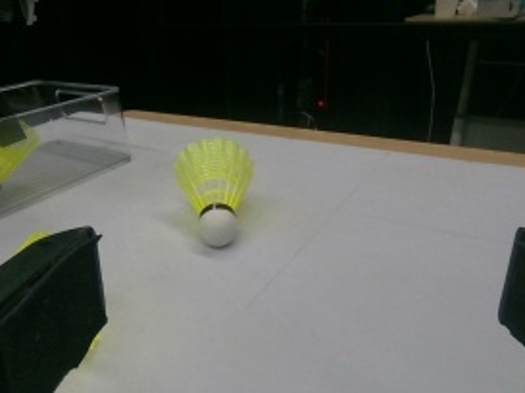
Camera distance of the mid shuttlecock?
Approximately 11.9 inches.
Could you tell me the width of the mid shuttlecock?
Looks like 1.9 inches.
